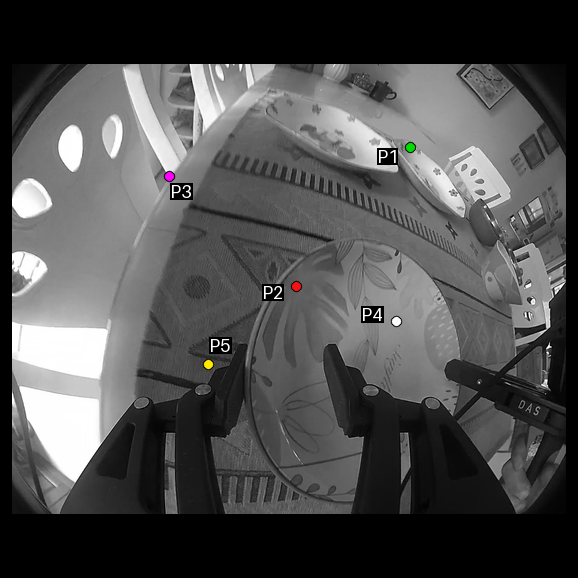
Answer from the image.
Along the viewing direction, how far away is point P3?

26.8 centimeters.

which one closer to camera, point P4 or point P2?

Point P2.

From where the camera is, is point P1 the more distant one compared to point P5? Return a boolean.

True

